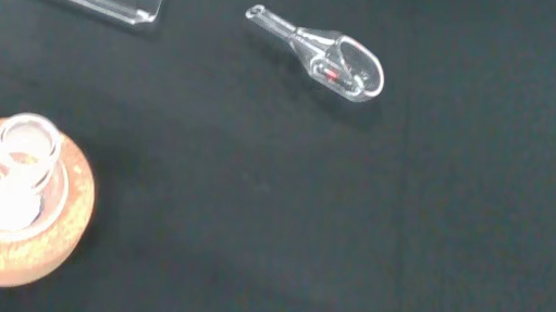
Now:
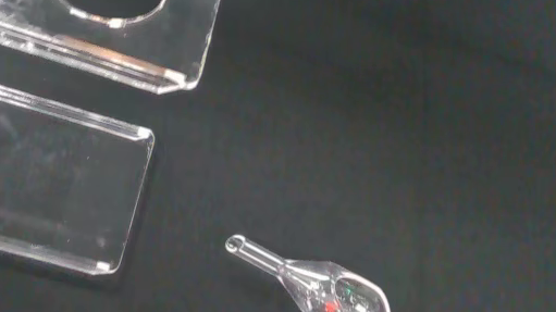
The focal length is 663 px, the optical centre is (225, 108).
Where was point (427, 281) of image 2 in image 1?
[414, 64]
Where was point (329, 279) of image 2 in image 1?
[334, 43]
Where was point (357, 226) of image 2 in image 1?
[357, 16]
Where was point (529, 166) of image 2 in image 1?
out of view
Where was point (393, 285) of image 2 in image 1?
[385, 63]
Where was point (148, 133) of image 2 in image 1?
out of view
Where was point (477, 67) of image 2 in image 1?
out of view
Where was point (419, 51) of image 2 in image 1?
out of view
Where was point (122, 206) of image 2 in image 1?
out of view
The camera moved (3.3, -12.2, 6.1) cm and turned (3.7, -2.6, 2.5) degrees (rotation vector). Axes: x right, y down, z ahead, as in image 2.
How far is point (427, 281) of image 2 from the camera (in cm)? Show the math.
Same point in image 1: (414, 64)
Lens distortion: small
Corrected for the turn = (414, 64) rotated by (-3.7, 2.6, -2.5) degrees = (445, 98)
Shift in y = 98 − 281 = -183 px
Pixels from centre = 98 − 108 = -10 px
Depth = (focal length × move down − pixels from centre × move ahead) / shift = (663 × (-12.2) − (-10) × 6.1) / (-183) = (-8088.6 − (-61)) / (-183) = -8027.6 / (-183) = 43.9 cm
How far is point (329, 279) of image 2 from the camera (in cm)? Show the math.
Same point in image 1: (334, 43)
Lens distortion: small
Corrected for the turn = (334, 43) rotated by (-3.7, 2.6, -2.5) degrees = (363, 80)
Shift in y = 80 − 279 = -199 px
Pixels from centre = 80 − 108 = -28 px
Depth = (focal length × move down − pixels from centre × move ahead) / shift = (663 × (-12.2) − (-28) × 6.1) / (-199) = (-8088.6 − (-170.8)) / (-199) = -7917.8 / (-199) = 39.8 cm
